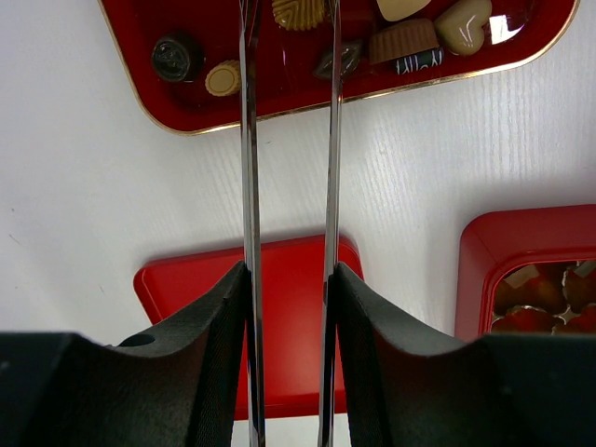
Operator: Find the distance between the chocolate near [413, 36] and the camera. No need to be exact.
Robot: Roughly 19 centimetres.
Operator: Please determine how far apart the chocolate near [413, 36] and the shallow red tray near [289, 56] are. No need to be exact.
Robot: That's roughly 7 centimetres.
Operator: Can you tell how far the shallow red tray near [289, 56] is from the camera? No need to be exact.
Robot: Estimated at 21 centimetres.
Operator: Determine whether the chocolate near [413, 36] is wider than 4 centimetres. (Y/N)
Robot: N
